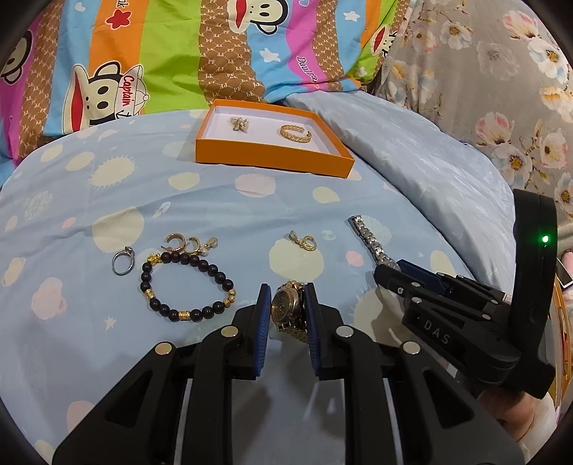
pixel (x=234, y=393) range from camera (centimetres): 10.4
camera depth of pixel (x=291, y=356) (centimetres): 12.9
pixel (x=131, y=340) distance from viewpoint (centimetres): 10.5
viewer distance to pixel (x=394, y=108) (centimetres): 77.5
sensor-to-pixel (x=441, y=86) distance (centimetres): 68.8
